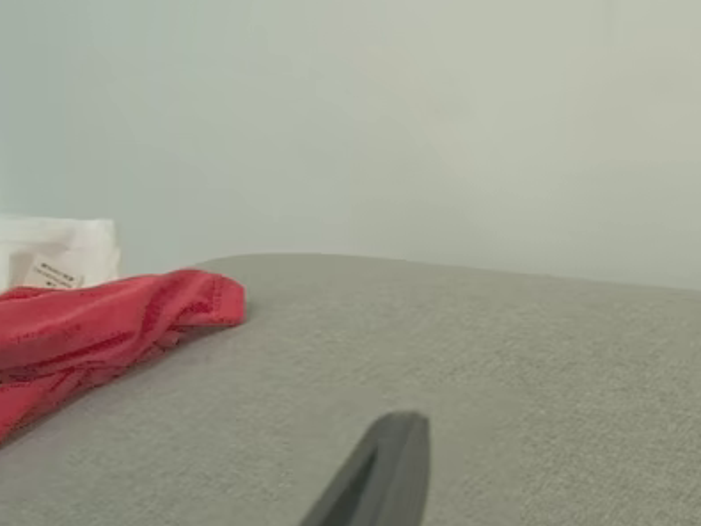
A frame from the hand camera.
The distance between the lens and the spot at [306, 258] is 656 mm.
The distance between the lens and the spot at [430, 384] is 382 mm.
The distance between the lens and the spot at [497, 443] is 321 mm.
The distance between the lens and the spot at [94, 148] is 1052 mm.
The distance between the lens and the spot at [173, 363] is 496 mm.
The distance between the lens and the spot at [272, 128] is 840 mm.
